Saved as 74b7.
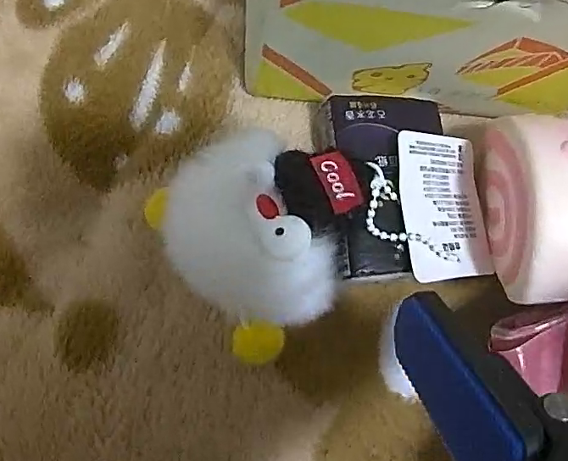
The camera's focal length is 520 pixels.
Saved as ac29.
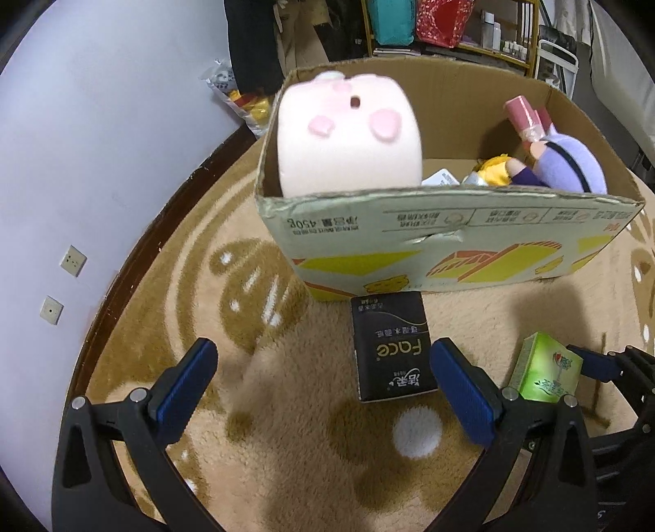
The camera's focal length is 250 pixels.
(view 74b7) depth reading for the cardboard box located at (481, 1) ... 13 cm
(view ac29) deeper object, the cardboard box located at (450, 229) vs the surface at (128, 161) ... the surface at (128, 161)
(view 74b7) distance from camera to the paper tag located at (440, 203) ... 18 cm
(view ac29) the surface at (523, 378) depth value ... 11 cm
